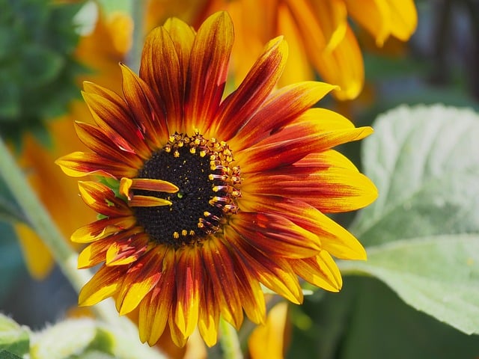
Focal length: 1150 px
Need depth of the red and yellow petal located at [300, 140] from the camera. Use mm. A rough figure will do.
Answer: About 459 mm.
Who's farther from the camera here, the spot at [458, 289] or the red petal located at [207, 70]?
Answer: The spot at [458, 289].
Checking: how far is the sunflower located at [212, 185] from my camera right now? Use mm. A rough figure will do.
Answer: About 482 mm.
